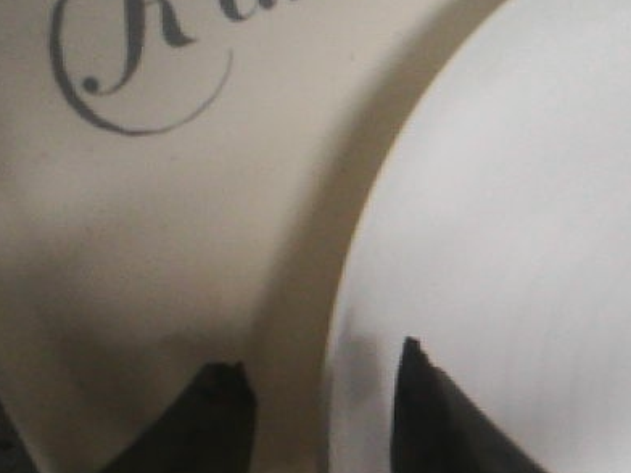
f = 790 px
Q: Range to the point at (295, 237) (meters)?
A: 0.136 m
Q: Find the real distance, not the image one, between the tray seen at (53, 214) and the point at (232, 419). (Unit: meters)
A: 0.045 m
Q: Work out how far the tray seen at (53, 214) is from the camera's viewpoint. (Unit: meters)
A: 0.127 m
Q: camera to the point at (232, 419) distance pls
(Unit: meters)
A: 0.113 m
Q: Judging by depth only, is the point at (111, 320) nearer to the viewer than the point at (533, 217)?
A: yes
Q: what depth is the point at (387, 366) at
(Unit: meters)
A: 0.136 m
Q: In this picture, how far from the camera is the point at (2, 97) (meters)?
A: 0.127 m
Q: Checking: how far is the point at (498, 103) from my camera right now (meters)?
A: 0.142 m
